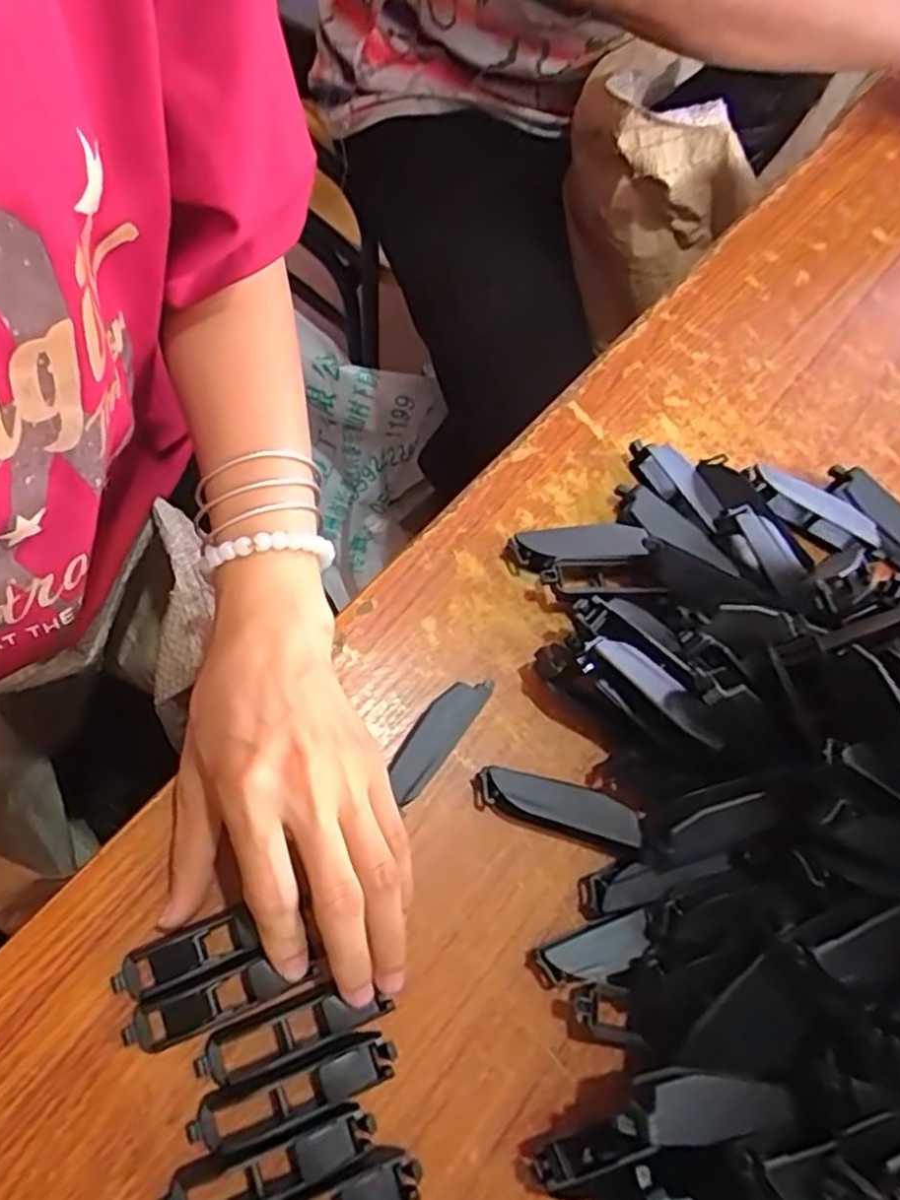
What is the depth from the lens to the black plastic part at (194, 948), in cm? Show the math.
Edge pixels: (112, 987), (254, 927)
Actual size parallel to the image plane ≈ 5.9 cm
Apparent size = √((254 - 112)² + (987 - 927)²) = 154 px
Focal length ≈ 720 px
Distance = focal length · actual size / apparent size = 720 · 5.9 / 154 = 27.6 cm
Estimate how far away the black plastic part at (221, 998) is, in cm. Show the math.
Edge pixels: (123, 1041), (280, 976)
Actual size parallel to the image plane ≈ 6.4 cm
Apparent size = √((280 - 123)² + (1041 - 976)²) = 170 px
Distance = focal length · actual size / apparent size = 720 · 6.4 / 170 = 27.1 cm
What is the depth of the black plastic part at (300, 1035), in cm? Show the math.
Edge pixels: (202, 1077), (385, 1000)
Actual size parallel to the image plane ≈ 7.5 cm
Apparent size = √((385 - 202)² + (1077 - 1000)²) = 199 px
Distance = focal length · actual size / apparent size = 720 · 7.5 / 199 = 27.1 cm
